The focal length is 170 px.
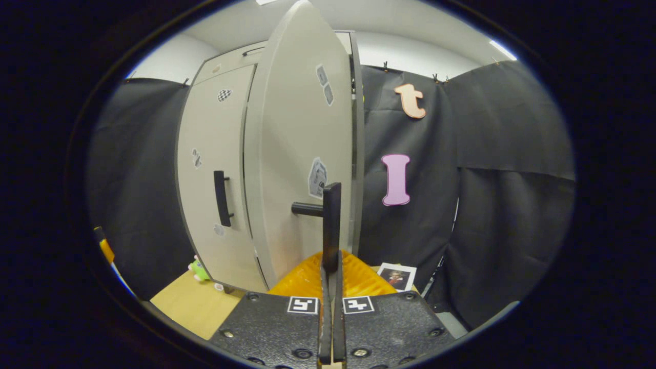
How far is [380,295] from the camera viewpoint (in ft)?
0.21

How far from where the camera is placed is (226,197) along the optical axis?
0.414 feet

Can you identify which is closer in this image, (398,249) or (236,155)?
(236,155)

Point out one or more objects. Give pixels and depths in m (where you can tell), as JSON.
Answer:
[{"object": "small plush toy", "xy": [197, 269]}, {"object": "photo card", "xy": [395, 275], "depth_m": 0.207}]

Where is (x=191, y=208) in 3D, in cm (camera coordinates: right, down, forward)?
(-15.3, 2.6, 13.5)

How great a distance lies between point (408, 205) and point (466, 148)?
217mm

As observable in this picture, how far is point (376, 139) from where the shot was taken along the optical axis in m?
0.31

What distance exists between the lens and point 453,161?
30.9cm

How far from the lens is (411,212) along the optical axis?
1.102 ft

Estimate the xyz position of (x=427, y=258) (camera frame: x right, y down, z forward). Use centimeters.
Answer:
(27.2, 21.9, 36.1)

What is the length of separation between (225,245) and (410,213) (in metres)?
0.35

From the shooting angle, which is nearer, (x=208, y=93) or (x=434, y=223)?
(x=208, y=93)

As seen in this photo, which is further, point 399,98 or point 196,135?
point 399,98

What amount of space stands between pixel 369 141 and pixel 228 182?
0.880ft

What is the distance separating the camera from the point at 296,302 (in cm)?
6.0

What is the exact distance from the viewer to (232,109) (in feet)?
0.37

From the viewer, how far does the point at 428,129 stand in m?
0.30

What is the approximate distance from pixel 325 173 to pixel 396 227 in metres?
0.27
